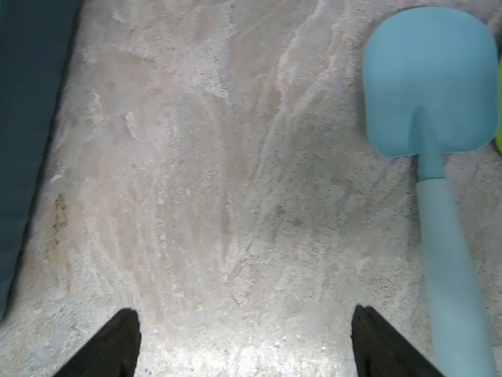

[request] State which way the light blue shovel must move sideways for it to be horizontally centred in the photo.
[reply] left
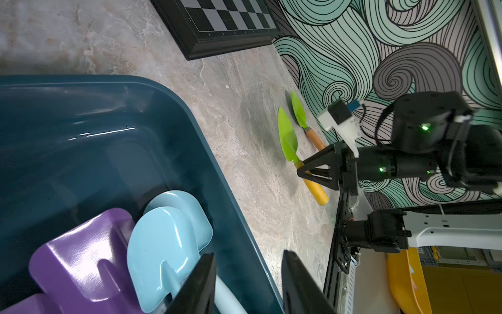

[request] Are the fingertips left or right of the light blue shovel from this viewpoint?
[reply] right
